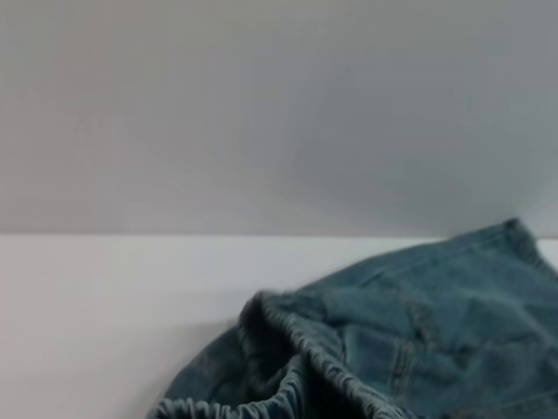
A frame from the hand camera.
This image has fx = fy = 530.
Prompt: How far is the surface at (418, 123) located from the surface at (132, 72) (millimeters)? Format: JSON
Response: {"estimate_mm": 218}

Prompt: I want to know how far the surface at (460, 210) is from the camera. (in millimeters) Format: JSON
Response: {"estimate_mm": 500}

Prompt: Check whether the distance from the camera to the surface at (83, 399) exceeds 520 millimeters. Format: JSON
Response: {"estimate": false}

Prompt: Between the surface at (531, 92) and the surface at (170, 301), which is further from where the shot was taken? Format: JSON
Response: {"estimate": "surface at (531, 92)"}

Prompt: Depth check: is the surface at (81, 212) in front of the surface at (132, 72) from the camera's point of view? Format: JSON
Response: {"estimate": false}

Prompt: If I'm looking through this camera, how far away is the surface at (418, 123) (millimeters)? Format: JSON
Response: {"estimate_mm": 407}

